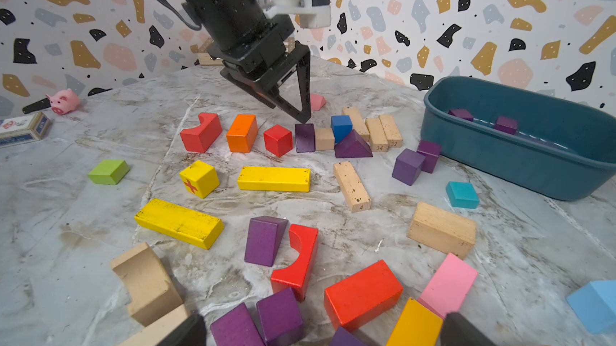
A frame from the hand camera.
Give me the width of the purple brick at 278,307, please.
1: 2.1 inches
2: 1.2 inches
=> 2
